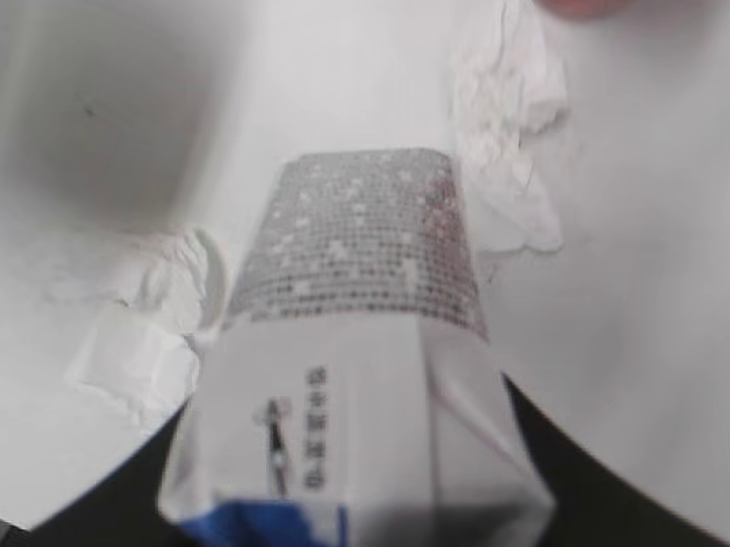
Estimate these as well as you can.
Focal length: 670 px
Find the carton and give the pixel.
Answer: column 353, row 355
